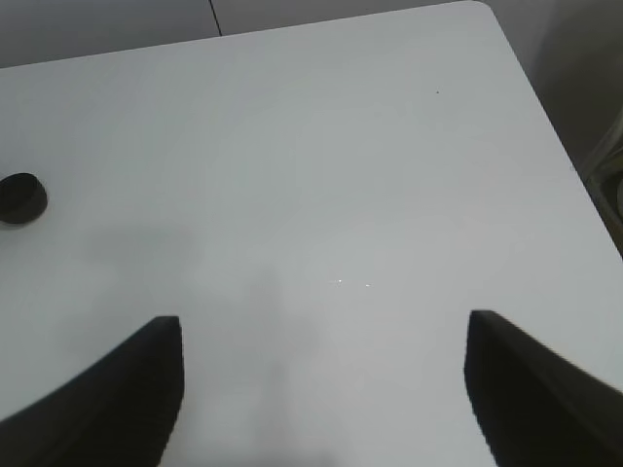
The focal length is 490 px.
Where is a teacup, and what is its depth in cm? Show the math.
Pixel: (18, 197)
Opposite edges: (23, 173), (23, 225)
Size in the image = 225 - 173 = 52 px
Physical size ≈ 5.0 cm
Distance from the camera = focal length · physical size / size in the image = 490 · 5.0 / 52 = 47.1 cm
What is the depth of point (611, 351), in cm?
34.3
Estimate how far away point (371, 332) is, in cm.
36.3
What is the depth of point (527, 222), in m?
0.409
